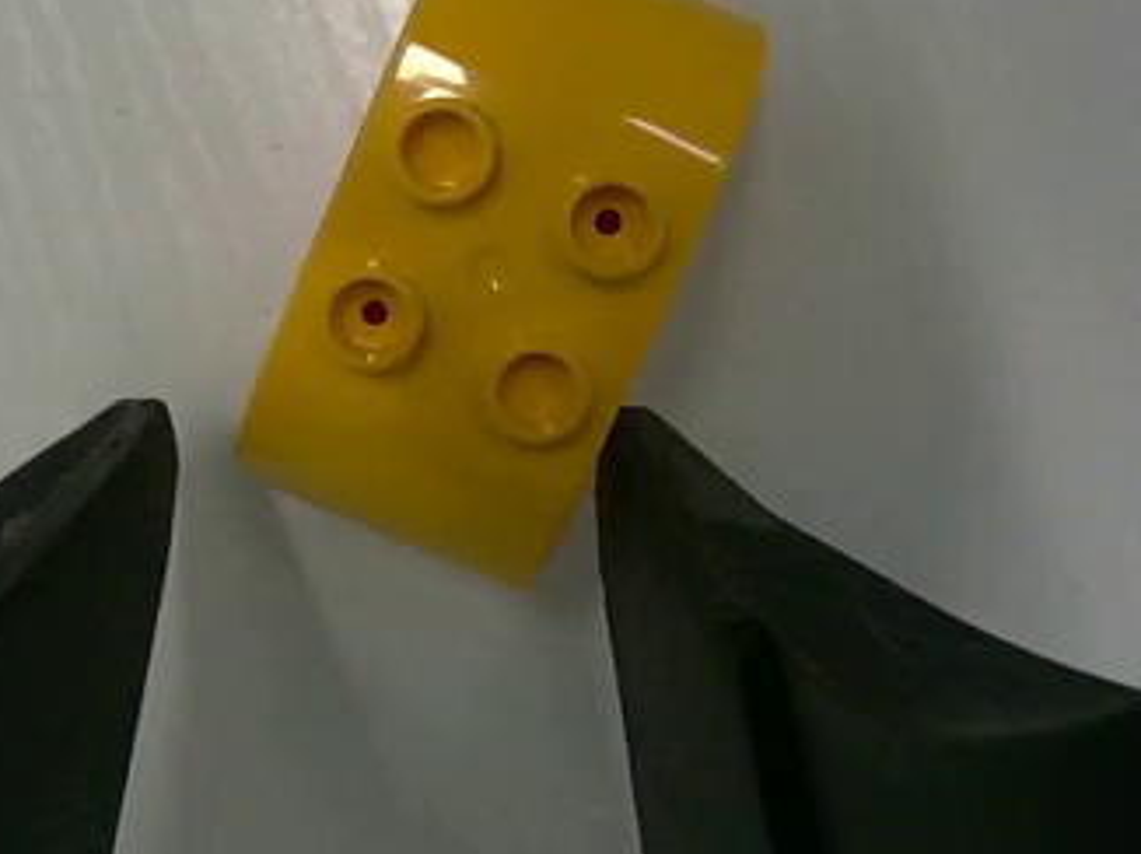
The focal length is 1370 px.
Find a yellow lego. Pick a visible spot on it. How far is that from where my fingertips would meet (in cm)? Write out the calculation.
Where the fingertips would meet: pixel (378, 435), depth ≈ 14.9 cm
Yellow lego: pixel (509, 253), depth ≈ 12.5 cm
Ahead = object depth - fingertip depth = 12.5 - 14.9 = -2.4 cm
Right of the fingertips ≈ 1.3 cm
Down from the fingertips ≈ -1.9 cm
Total distance = sqrt(ahead^2 + right^2 + down^2) = sqrt((-2.4)^2 + 1.3^2 + (-1.9)^2) = 3.3 cm
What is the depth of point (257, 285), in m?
0.163
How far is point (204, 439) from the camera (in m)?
0.165
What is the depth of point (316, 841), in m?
0.169
